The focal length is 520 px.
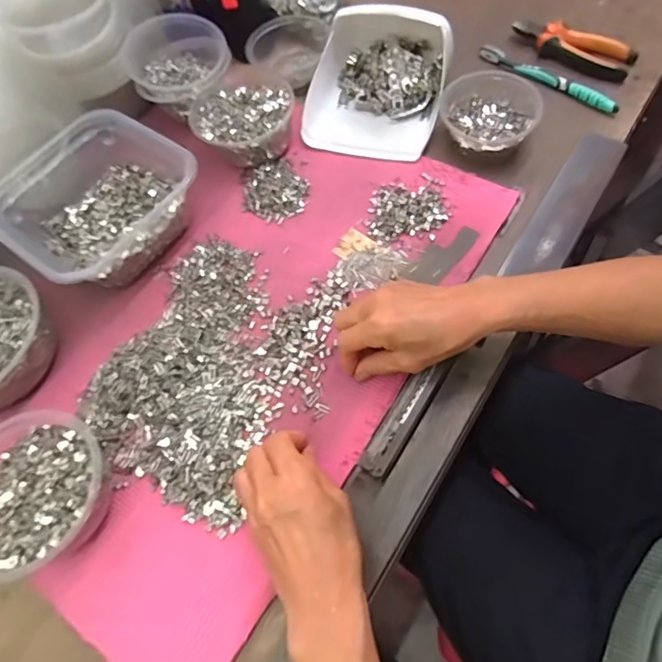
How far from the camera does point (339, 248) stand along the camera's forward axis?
52.1cm

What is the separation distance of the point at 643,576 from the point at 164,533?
40.2 cm

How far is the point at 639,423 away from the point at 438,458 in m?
0.268

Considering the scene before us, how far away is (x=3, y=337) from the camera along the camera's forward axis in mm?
470

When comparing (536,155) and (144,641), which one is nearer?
(144,641)

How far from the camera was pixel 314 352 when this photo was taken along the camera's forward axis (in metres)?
0.480

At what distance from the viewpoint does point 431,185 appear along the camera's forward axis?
0.532 m

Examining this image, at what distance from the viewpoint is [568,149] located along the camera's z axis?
1.790 ft

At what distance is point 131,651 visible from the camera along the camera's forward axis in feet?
1.343

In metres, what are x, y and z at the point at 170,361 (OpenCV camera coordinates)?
(-0.143, 0.024, 0.484)

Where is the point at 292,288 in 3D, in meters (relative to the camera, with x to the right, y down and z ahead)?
(-0.037, -0.045, 0.510)

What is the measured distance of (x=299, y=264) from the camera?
520mm

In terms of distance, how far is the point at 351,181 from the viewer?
553mm

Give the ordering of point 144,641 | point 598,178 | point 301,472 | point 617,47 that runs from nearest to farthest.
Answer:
point 301,472 → point 144,641 → point 598,178 → point 617,47

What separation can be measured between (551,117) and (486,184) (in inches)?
5.18

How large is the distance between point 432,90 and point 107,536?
55.3cm

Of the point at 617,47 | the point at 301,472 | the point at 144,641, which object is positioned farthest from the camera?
the point at 617,47

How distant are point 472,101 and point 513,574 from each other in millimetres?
488

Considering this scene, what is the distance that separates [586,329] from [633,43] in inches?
19.02

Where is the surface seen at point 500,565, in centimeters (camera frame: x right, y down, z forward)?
(16.3, 21.9, 51.2)

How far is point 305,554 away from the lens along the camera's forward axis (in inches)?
13.89

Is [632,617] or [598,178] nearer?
[632,617]

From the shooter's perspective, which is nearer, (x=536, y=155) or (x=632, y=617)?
(x=632, y=617)
